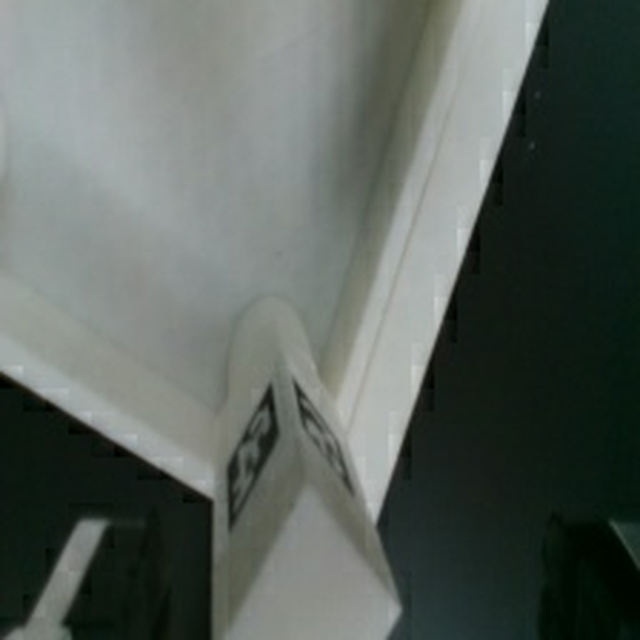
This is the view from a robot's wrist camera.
point 150,167 z distance from camera:
16.4 cm
point 375,124 z distance from camera:
17.7 cm
point 541,84 z distance from camera:
18.8 cm
point 381,472 z distance from camera:
17.5 cm
point 135,384 z distance from camera:
16.5 cm
point 544,52 z distance from camera:
18.6 cm
3D distance between point 135,384 and point 381,472:
9.3 cm
camera range to point 250,255:
17.7 cm
